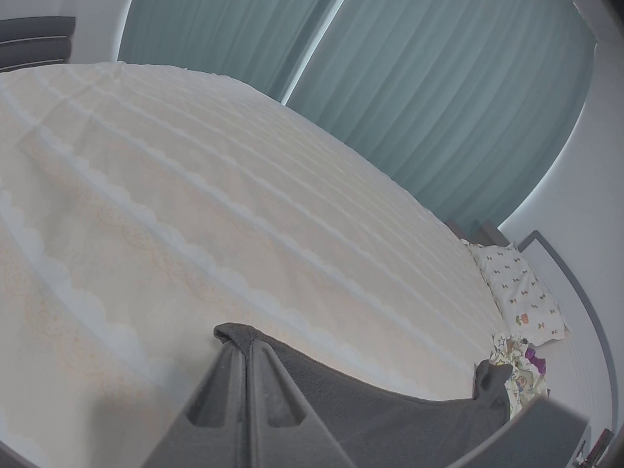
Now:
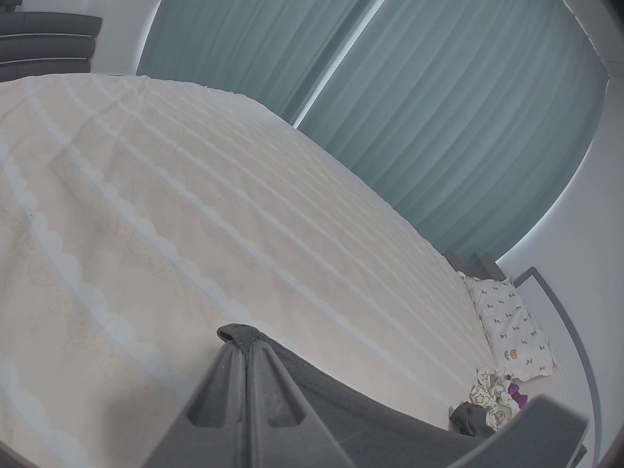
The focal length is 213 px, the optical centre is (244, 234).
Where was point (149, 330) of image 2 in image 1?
[122, 307]
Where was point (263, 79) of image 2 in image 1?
[245, 60]
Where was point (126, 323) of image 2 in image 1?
[94, 300]
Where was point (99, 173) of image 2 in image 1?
[70, 147]
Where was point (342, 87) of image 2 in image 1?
[327, 60]
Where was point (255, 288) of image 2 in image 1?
[251, 253]
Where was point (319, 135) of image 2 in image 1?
[308, 110]
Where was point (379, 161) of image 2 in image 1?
[372, 133]
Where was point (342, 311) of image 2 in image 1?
[353, 276]
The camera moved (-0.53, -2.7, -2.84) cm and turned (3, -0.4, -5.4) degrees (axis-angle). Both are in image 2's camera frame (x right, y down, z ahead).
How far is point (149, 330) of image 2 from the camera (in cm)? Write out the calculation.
Match in image 1: (122, 307)
Lens distortion: too large to triangulate
Estimated depth ≈ 13.3 cm
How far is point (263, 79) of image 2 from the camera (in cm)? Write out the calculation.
Match in image 1: (245, 60)
Lens distortion: too large to triangulate
Estimated depth ≈ 120.5 cm
